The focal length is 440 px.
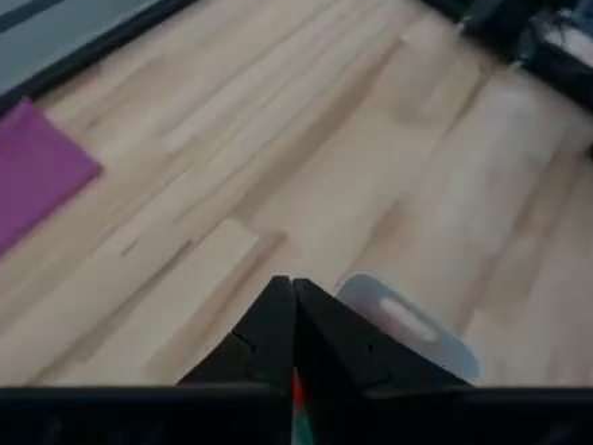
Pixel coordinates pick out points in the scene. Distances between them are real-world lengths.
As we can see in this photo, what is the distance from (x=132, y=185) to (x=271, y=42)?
0.963 ft

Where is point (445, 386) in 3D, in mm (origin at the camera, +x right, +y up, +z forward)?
(19, -22, 59)

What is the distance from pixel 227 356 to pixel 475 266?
1.678 feet

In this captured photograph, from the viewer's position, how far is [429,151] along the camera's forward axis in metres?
0.592

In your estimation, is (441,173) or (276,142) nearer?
(276,142)

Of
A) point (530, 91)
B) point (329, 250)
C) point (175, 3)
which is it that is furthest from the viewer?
point (530, 91)

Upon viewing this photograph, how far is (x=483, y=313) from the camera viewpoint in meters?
0.503

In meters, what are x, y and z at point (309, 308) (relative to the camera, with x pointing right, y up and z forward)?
(0.002, -0.017, 0.088)

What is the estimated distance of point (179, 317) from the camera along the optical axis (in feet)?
1.326

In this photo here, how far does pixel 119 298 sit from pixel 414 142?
415 millimetres

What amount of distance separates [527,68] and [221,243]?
1.951 feet

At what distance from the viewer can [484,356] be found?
1.573 ft

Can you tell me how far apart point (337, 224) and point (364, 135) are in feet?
0.462

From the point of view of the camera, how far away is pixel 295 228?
0.483 metres

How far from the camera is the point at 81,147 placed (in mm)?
450

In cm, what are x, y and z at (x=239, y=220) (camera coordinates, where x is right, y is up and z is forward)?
(-6.2, 0.2, 46.7)

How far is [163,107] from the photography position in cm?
50.5

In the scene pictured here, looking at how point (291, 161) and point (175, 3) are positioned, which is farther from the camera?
point (175, 3)

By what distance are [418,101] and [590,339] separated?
358 mm

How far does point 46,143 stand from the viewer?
43.0 centimetres

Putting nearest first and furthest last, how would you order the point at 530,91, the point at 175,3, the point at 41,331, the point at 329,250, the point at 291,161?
1. the point at 41,331
2. the point at 329,250
3. the point at 291,161
4. the point at 175,3
5. the point at 530,91

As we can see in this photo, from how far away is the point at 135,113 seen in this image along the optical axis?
490mm

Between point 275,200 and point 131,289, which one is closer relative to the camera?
point 131,289
